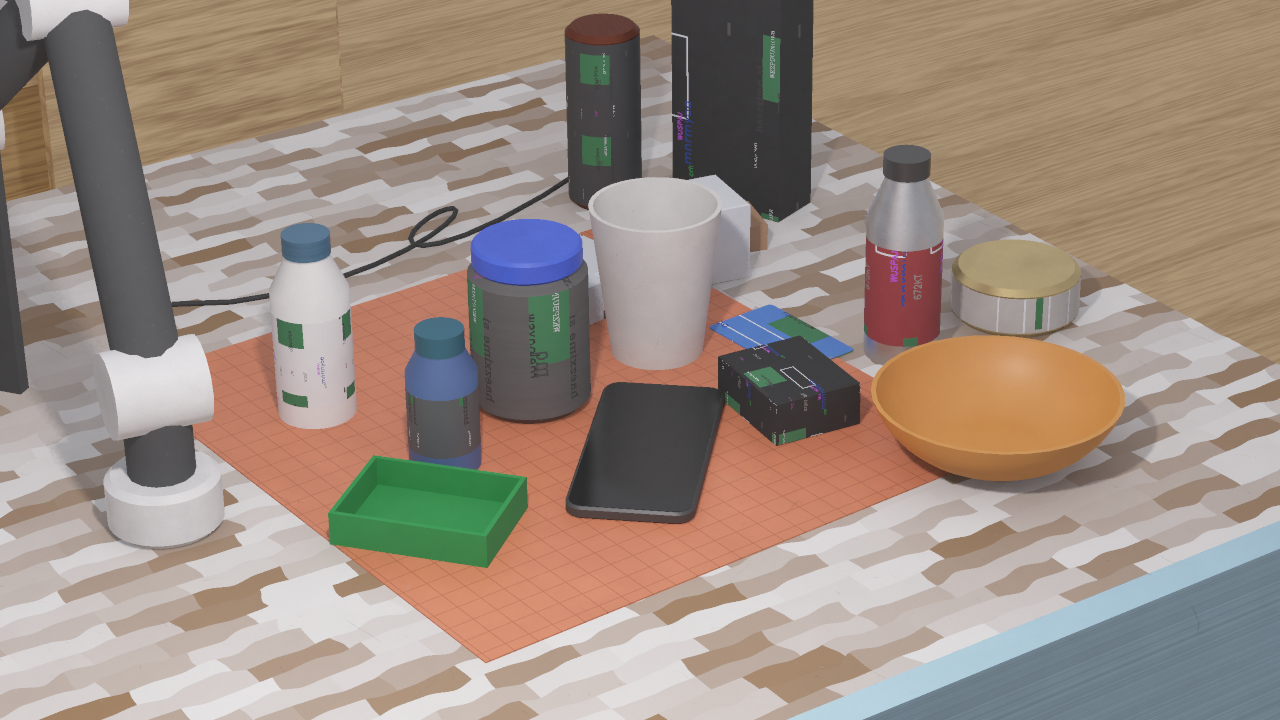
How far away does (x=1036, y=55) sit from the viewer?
4572 millimetres

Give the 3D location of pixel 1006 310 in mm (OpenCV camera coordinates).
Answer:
(238, -32, 1938)

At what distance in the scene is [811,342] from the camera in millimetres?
1944

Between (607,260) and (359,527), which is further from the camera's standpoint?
(607,260)

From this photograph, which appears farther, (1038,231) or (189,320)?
(1038,231)

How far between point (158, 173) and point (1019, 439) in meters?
0.728

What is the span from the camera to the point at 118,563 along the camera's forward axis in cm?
171.3

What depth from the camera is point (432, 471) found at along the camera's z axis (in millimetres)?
1766

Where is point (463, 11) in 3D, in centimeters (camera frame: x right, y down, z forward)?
(-28.3, -55.8, 477.2)

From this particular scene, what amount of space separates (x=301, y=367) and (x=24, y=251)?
1.149ft

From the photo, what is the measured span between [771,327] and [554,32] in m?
2.773

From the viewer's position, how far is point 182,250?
208.6cm

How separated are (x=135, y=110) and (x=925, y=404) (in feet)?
3.778

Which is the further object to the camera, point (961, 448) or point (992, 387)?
point (992, 387)

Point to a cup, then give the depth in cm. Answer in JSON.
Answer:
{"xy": [655, 267], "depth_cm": 187.0}

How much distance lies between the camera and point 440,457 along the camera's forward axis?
1.783 m

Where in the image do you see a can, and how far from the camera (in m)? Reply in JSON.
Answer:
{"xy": [602, 103], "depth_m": 2.091}

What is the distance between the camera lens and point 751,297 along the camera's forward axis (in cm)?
200.9

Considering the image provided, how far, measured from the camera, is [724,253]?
201.7 centimetres
